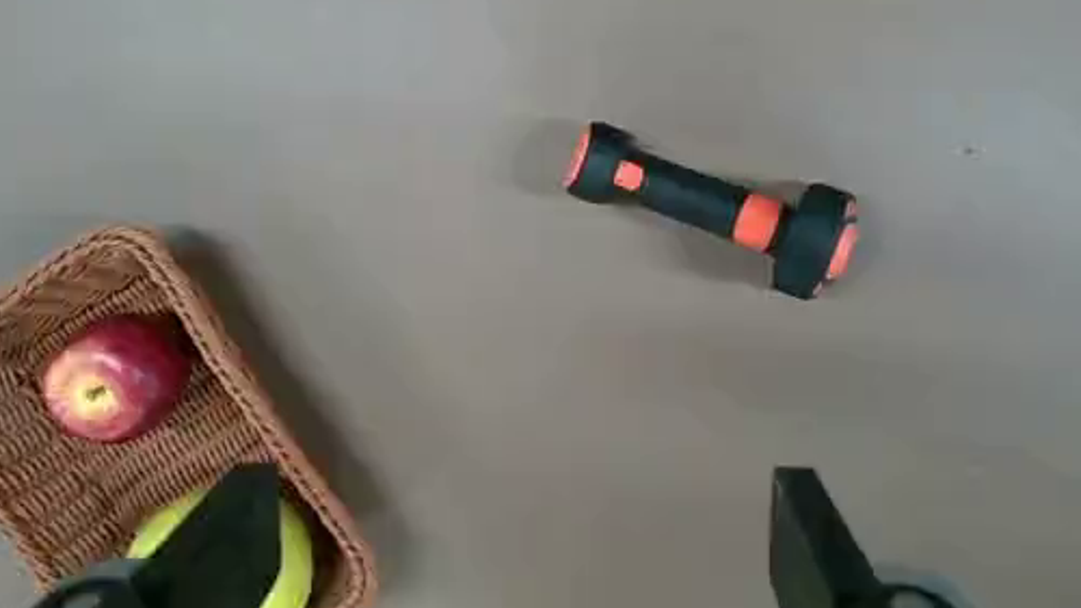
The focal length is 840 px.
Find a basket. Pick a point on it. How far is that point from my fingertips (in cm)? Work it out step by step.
Where the fingertips would meet: pixel (530, 479), depth ~ 15.6 cm
Basket: pixel (68, 498), depth ~ 55.7 cm
Ahead = object depth - fingertip depth = 55.7 - 15.6 = 40.1 cm
Right of the fingertips ~ -33.1 cm
Down from the fingertips ~ 14.5 cm
Straight-line distance = sqrt(ahead**2 + right**2 + down**2) = sqrt(40.1**2 + (-33.1)**2 + 14.5**2) = 54.0 cm
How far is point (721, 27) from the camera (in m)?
0.549
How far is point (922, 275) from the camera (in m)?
0.561
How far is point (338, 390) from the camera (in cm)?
57.7
